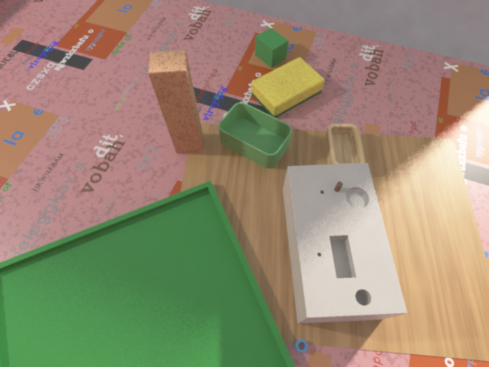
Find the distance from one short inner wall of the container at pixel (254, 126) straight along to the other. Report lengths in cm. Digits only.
9.8
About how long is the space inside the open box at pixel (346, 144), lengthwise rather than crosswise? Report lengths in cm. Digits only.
6.7
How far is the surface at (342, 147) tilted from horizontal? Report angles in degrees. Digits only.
0
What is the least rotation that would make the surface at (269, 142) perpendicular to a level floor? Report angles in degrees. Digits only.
90
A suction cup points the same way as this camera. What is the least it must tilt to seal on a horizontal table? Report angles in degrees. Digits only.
28
